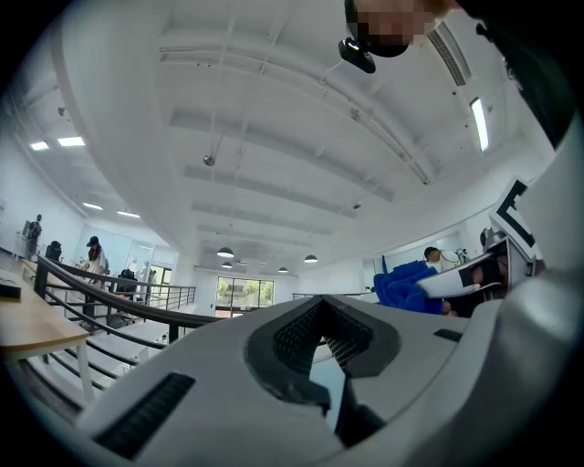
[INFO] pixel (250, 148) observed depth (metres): 2.50
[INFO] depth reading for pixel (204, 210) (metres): 4.06
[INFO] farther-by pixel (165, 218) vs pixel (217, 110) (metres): 1.16
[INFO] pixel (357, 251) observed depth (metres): 4.51
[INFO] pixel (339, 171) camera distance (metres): 2.84
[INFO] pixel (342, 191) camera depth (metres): 3.66
